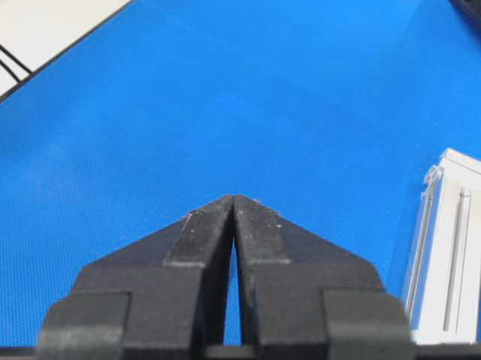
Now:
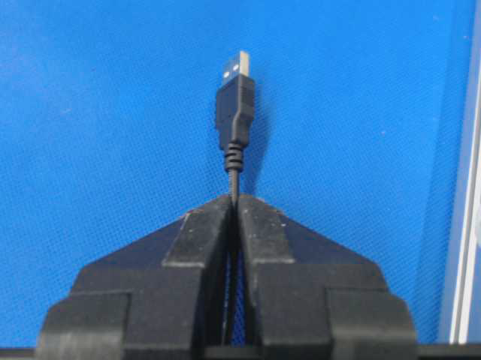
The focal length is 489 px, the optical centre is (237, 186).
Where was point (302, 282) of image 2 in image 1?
on the gripper
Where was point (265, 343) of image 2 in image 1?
on the gripper
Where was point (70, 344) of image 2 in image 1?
on the gripper
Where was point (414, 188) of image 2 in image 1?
hidden
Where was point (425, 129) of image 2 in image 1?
hidden
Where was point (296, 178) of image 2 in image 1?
hidden
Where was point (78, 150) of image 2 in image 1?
hidden
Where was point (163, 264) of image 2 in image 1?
on the gripper
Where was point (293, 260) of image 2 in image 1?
on the gripper
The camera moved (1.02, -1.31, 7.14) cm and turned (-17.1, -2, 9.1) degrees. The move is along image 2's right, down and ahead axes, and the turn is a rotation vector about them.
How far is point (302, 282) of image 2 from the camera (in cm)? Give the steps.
Match in image 1: it moves with the camera, so can't triangulate
Depth ~ 8.6 cm
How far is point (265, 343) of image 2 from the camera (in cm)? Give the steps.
Match in image 1: it moves with the camera, so can't triangulate
Depth ~ 7.7 cm
